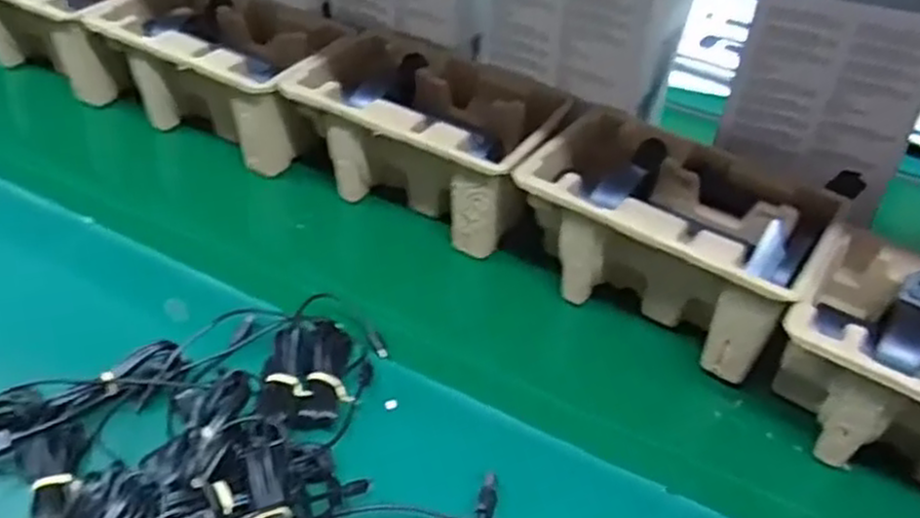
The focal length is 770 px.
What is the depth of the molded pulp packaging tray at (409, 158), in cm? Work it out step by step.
Edges: (280, 86), (525, 196)
Actual size: about 24.7 cm
Size in pixels = sqrt((525 - 280)^2 + (196 - 86)^2) = 269 px
Distance = focal length * actual size / size in pixels = 770 * 24.7 / 269 = 70.7 cm
